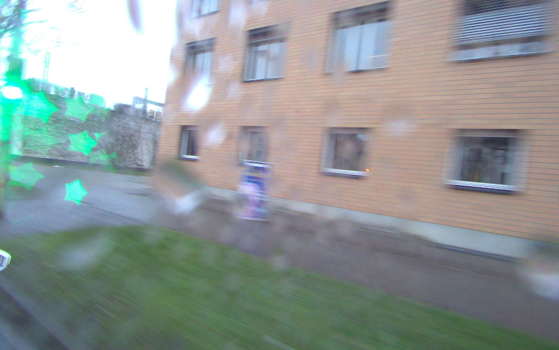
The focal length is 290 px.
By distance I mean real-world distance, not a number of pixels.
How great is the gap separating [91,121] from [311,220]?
2761cm

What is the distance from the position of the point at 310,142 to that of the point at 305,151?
13.1 inches

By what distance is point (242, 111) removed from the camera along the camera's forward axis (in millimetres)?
11599

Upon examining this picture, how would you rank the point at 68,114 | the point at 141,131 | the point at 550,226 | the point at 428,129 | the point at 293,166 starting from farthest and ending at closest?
the point at 141,131, the point at 68,114, the point at 293,166, the point at 428,129, the point at 550,226

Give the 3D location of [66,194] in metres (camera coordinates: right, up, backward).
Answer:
(-6.75, -0.36, -9.06)

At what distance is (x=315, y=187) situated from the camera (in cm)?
980

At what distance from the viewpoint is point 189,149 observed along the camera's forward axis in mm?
14223

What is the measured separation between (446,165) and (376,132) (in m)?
2.13

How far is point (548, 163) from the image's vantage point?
265 inches

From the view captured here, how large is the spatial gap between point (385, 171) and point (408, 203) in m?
1.09

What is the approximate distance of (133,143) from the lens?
31.6 meters

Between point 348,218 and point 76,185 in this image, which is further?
point 76,185

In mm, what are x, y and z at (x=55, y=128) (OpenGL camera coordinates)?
(-19987, 4607, -25460)

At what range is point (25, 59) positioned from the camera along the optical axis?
5.20m

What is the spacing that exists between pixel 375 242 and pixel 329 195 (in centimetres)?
275

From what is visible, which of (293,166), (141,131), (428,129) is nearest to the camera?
(428,129)

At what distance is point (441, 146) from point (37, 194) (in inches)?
456

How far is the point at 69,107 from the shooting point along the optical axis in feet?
85.8

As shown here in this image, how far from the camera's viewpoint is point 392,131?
8.57 m

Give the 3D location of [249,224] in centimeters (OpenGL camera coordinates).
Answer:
(-87, -110, -801)

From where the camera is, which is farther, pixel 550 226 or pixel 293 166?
pixel 293 166

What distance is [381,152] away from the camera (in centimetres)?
871

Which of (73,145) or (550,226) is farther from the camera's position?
(73,145)
